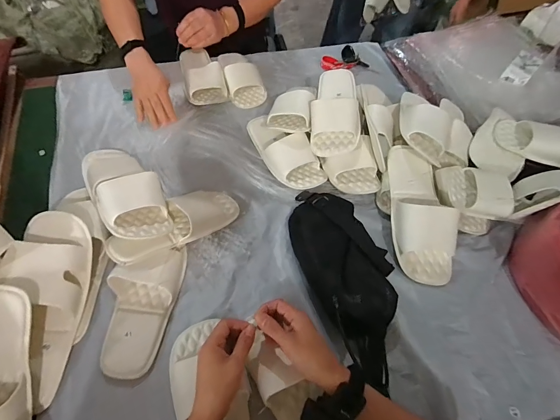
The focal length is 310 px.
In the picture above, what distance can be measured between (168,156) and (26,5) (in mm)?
1215

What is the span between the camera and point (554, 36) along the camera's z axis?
99.5cm

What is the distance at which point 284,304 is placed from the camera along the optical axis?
0.433 meters

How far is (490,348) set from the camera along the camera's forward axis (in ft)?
1.645

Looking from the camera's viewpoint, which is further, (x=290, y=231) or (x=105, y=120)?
(x=105, y=120)

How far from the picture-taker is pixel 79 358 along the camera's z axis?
1.491ft

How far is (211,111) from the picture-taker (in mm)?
735

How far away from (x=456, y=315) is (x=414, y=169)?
276 mm

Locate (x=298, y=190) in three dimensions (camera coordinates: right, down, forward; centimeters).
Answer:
(3.7, -3.9, 61.4)

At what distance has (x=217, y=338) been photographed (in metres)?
0.396

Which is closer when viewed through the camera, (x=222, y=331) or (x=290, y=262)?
(x=222, y=331)

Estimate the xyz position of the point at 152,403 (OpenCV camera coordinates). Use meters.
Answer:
(-0.187, 0.283, 0.454)

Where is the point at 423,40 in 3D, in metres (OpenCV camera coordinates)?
(0.447, -0.528, 0.970)

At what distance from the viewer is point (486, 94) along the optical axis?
787 mm

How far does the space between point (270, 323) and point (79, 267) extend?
0.299 metres

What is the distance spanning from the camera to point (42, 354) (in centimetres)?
44.0

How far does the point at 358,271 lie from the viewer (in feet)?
1.624

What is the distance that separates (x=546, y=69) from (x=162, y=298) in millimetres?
1118

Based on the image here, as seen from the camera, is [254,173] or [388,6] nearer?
[254,173]

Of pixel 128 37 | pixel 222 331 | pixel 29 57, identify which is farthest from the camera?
pixel 29 57

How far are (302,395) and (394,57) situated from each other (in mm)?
912

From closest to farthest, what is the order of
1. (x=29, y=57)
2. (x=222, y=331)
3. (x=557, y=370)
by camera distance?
(x=222, y=331)
(x=557, y=370)
(x=29, y=57)

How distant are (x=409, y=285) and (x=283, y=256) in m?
0.225
